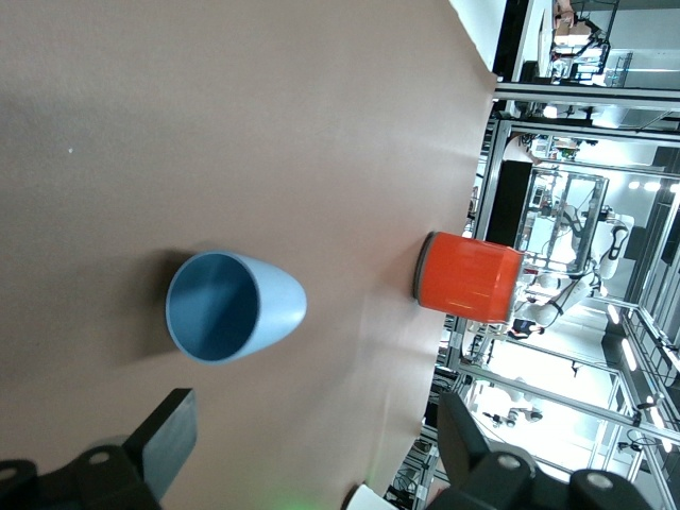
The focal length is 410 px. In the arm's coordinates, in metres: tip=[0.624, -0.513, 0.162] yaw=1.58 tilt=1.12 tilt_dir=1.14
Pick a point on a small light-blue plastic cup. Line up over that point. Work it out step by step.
Small light-blue plastic cup: pixel (232, 303)
Where the gripper would land: (68, 309)
Error right in the image ≈ 0.108 m
Error up in the image ≈ -0.055 m
Image right, in the arm's axes = (cos(yaw), sin(yaw)) = (cos(1.58), sin(1.58)) = (-0.009, 1.000)
Image up, in the arm's axes = (-sin(yaw), cos(yaw)) = (-1.000, -0.009)
Move = error right × image right + error up × image up = 0.108 × (-0.009, 1.000) + (-0.055) × (-1.000, -0.009) = (0.054, 0.108) m
New position = tip + move = (0.624, -0.513) + (0.054, 0.108) = (0.678, -0.405) m
Length of the move = √(0.054² + 0.108²) = 0.121 m
Lined up before the move (within 0.02 m)? 0.121 ≥ 0.02, so no
